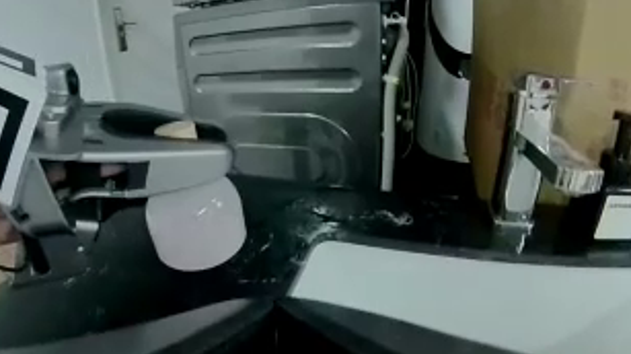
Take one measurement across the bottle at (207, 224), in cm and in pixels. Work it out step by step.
Actual span ≈ 7.2 cm
Endpoints: (153, 241), (243, 214)
Apparent span = √((243 - 153)² + (241 - 214)²) = 94 px
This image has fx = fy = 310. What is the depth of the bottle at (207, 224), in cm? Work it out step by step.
Distance = focal length · actual span / apparent span = 310 · 7.2 / 94 = 23.7 cm
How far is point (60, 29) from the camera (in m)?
1.699
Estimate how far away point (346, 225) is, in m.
0.345
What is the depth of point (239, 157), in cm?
78.6
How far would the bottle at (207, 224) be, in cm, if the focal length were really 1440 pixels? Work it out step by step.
Distance = focal length · actual span / apparent span = 1440 · 7.2 / 94 = 110.3 cm
